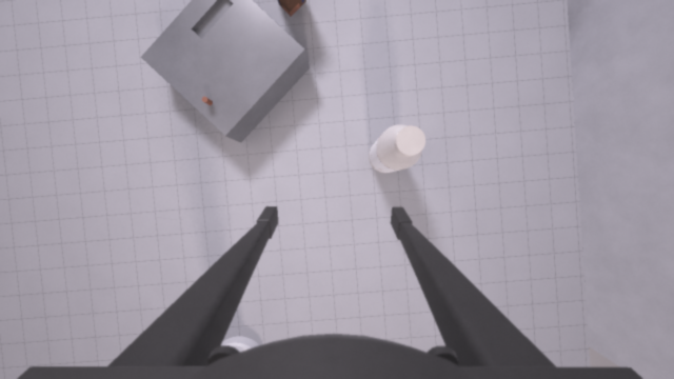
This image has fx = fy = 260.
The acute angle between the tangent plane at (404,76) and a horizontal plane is 0 degrees.
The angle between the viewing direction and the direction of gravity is 1 degree.
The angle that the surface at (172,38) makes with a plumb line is 90 degrees.
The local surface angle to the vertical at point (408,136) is 90 degrees.
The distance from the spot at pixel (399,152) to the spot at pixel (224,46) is 11 in.
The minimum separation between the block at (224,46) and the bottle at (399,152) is 6 in.
